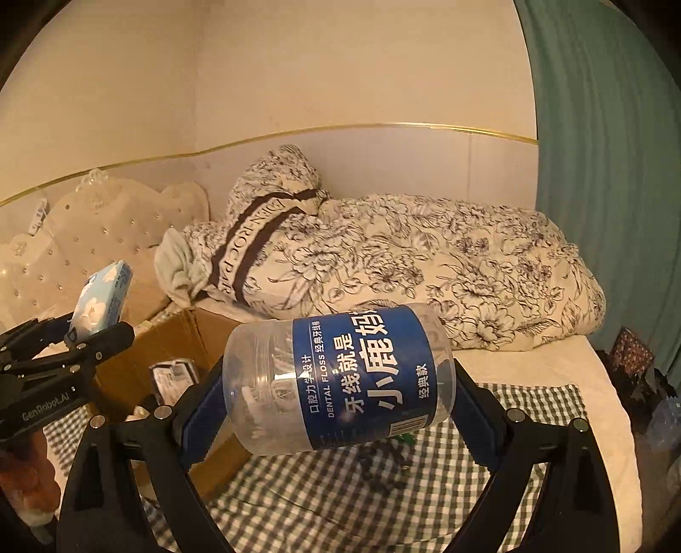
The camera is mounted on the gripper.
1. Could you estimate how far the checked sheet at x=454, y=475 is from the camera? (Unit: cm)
27.0cm.
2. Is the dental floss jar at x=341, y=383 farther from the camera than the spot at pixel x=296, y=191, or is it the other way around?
The spot at pixel x=296, y=191.
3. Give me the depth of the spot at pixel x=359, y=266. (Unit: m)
0.572m.
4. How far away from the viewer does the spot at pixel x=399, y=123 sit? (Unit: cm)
102.1cm.
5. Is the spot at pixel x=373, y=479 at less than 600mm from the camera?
Yes.
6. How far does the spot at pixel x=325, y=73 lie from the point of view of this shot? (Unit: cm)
102.8cm.
